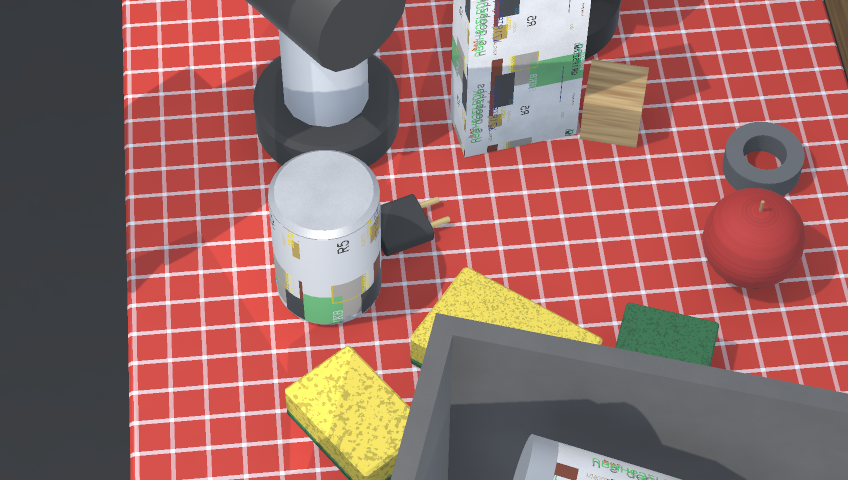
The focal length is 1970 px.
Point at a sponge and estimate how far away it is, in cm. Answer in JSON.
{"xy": [350, 415], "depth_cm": 128.8}
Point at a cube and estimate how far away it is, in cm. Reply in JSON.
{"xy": [613, 103], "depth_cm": 142.8}
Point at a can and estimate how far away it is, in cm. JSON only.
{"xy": [326, 236], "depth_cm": 127.8}
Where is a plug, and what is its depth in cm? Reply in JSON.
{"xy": [406, 224], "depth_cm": 139.8}
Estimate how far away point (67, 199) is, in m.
2.310
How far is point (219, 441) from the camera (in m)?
1.312
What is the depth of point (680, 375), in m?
1.087
